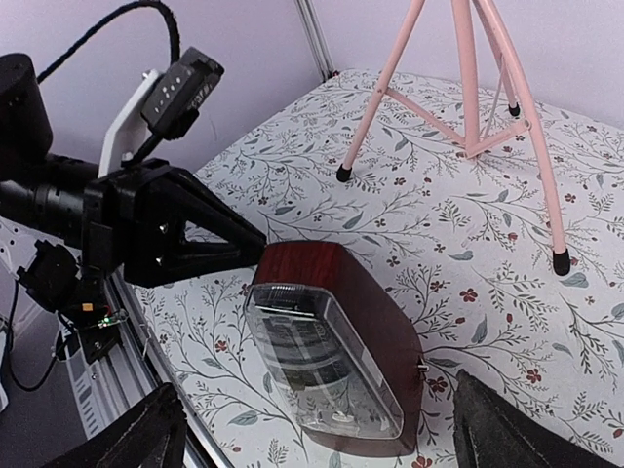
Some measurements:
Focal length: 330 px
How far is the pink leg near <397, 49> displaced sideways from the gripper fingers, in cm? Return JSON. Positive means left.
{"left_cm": -9.0}

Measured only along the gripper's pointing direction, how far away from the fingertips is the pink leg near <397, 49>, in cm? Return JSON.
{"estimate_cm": 30.2}

